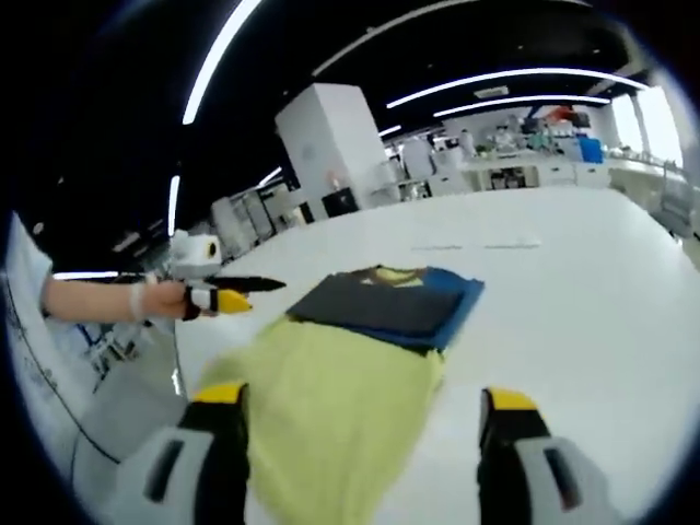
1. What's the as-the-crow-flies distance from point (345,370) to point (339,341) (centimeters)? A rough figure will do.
6 centimeters
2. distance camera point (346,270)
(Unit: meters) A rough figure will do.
Roughly 0.57 meters from the viewpoint.
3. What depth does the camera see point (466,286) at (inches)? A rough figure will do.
13 inches.
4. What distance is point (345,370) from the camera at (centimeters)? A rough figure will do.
About 27 centimeters.
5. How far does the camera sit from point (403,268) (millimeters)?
That's 471 millimeters.
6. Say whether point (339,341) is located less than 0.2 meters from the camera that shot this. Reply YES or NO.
NO
